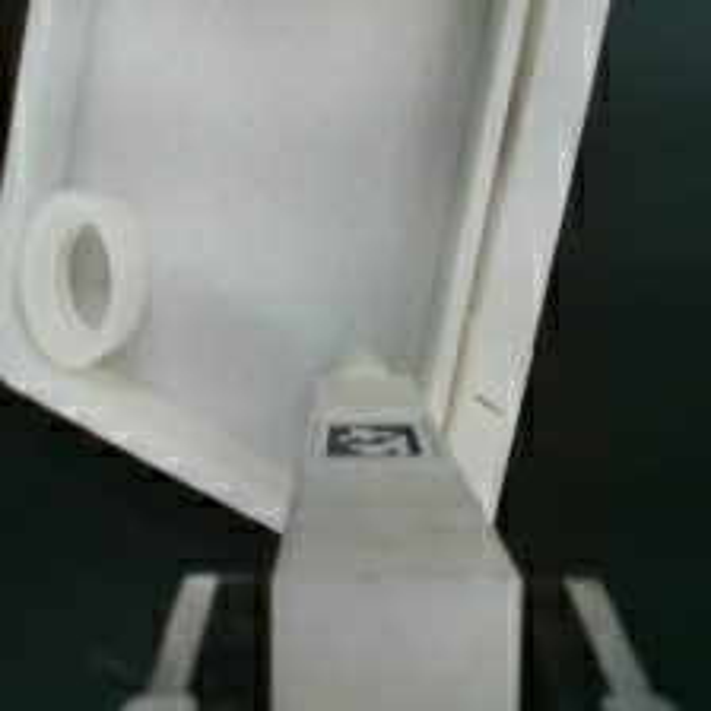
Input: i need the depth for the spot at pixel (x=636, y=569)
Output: I'd say 21.6 cm.
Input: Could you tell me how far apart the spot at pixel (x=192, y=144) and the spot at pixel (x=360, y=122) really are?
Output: They're about 6.5 cm apart.
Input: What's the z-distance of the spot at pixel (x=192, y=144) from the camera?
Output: 19.3 cm.
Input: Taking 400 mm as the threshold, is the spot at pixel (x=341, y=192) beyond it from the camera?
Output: No.
